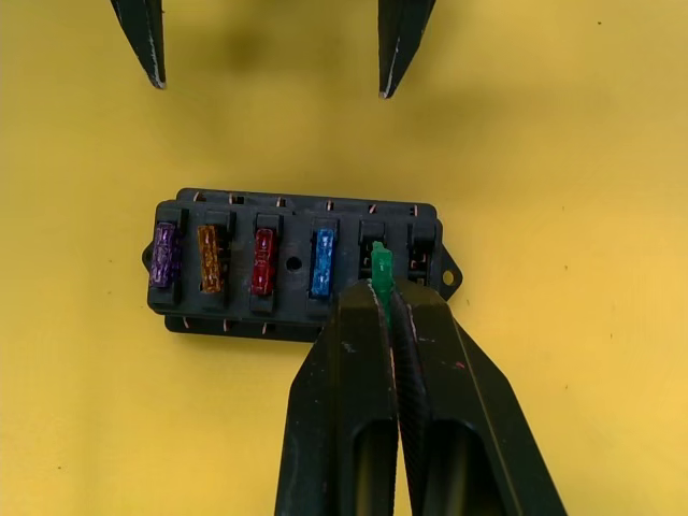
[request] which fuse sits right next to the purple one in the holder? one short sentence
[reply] the orange fuse is right next to the purple one.
[request] What depth would a depth sensor at the camera report for the green fuse seen at (x=382, y=268)? I need it in mm. Tell me briefly.
[reply] Around 98 mm.
[request] Which is further off, the point at (x=464, y=387) or the point at (x=445, y=114)? Tell me briefly.
[reply] My answer is the point at (x=445, y=114).
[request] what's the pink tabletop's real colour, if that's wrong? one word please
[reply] yellow
[request] Tell me the distance between the camera and the point at (x=83, y=395). I need it in mm. Tell me briefly.
[reply] 147 mm from the camera.
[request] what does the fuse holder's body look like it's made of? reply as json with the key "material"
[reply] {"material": "plastic"}
[request] So how far away from us is the point at (x=213, y=167) in this picture? I need it in mm. Tell me briefly.
[reply] Roughly 154 mm from the viewpoint.
